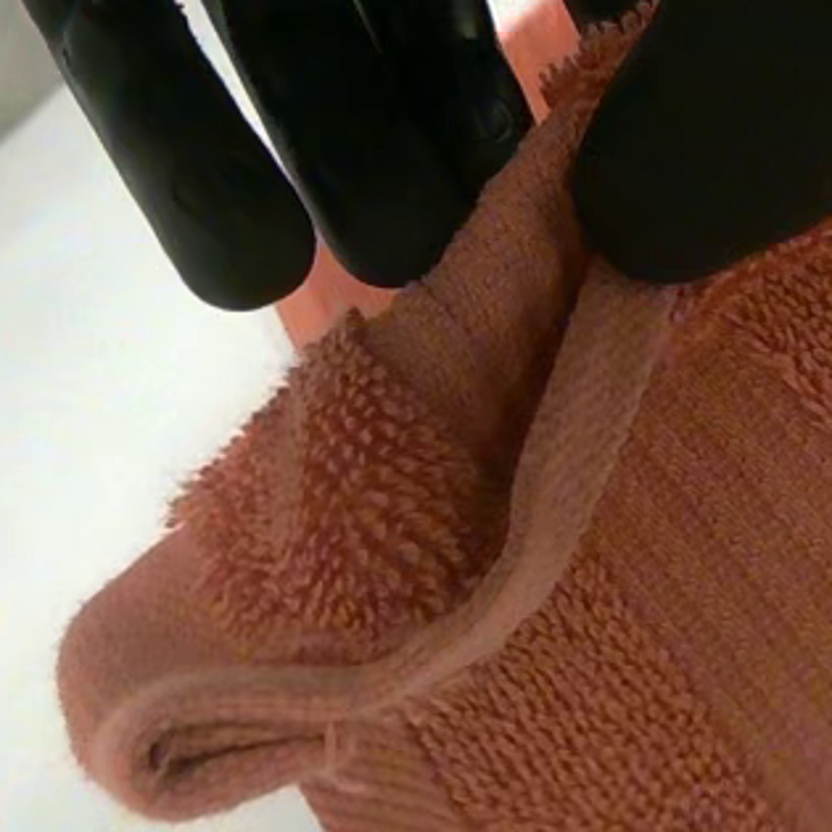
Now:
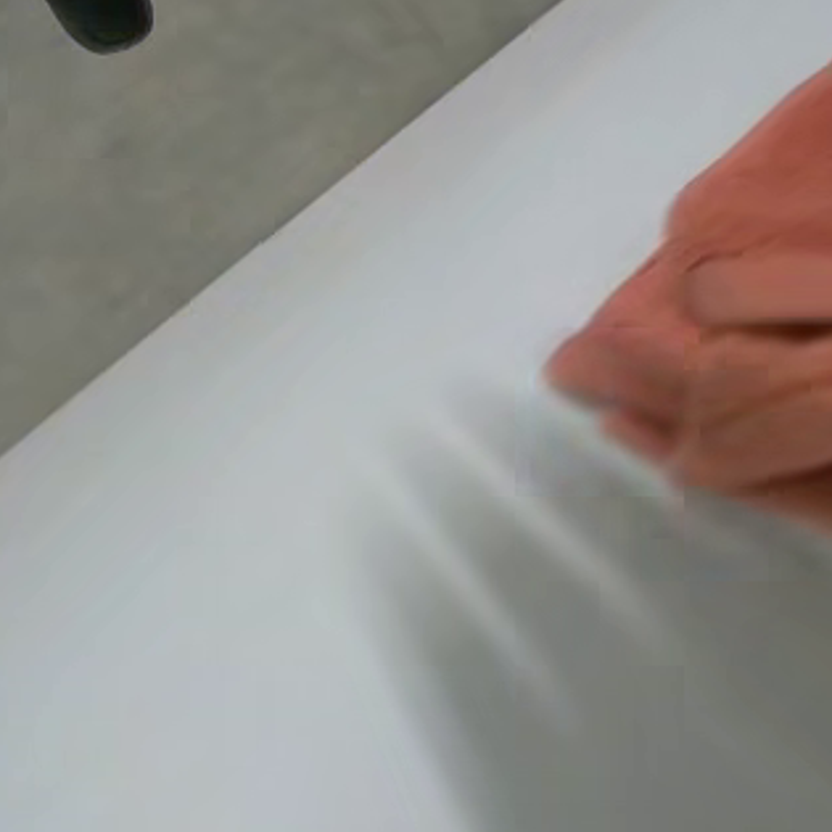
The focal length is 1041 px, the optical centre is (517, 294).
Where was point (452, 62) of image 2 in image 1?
out of view
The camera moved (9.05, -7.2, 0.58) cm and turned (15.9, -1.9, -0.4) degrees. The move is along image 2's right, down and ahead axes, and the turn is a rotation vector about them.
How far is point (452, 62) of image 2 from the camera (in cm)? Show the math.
Match in image 1: out of view, so can't triangulate
Estimated depth ~ 69.4 cm
